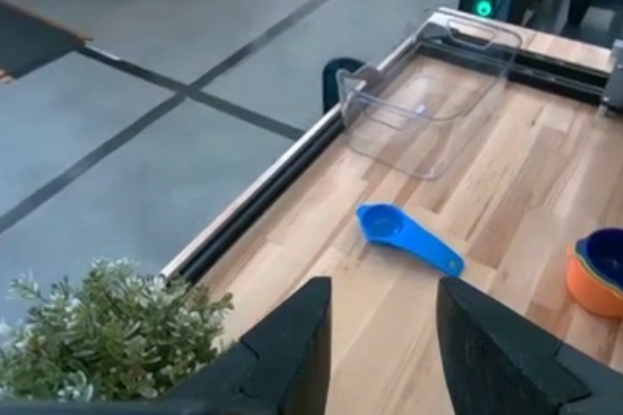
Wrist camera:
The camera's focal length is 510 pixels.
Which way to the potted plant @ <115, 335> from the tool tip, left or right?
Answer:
In the photo, the potted plant @ <115, 335> is found to the left of the gripper.
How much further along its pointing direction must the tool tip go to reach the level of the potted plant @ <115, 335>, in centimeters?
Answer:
The remaining forward travel before the fingers are even with the potted plant @ <115, 335> is 12.4 cm.
